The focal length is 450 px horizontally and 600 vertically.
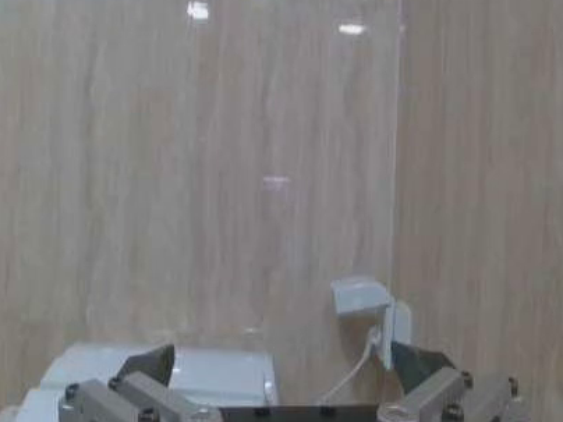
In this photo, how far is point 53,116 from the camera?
814 millimetres

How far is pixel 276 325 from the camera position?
841mm

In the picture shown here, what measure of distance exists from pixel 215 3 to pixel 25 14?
0.347 m

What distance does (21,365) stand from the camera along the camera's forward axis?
80.2 cm

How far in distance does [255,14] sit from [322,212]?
12.16 inches

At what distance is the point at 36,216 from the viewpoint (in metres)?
0.806

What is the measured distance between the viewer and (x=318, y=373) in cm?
84.2

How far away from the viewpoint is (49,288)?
80.6 cm

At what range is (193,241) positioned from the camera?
2.738 feet

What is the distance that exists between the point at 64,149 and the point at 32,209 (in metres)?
0.100

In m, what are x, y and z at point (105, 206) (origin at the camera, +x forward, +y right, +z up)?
(0.819, -0.325, 0.006)

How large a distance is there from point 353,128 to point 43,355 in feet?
2.149

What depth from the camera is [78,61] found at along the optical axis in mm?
822

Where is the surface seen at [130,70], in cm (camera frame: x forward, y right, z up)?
(83.1, -28.2, 19.6)
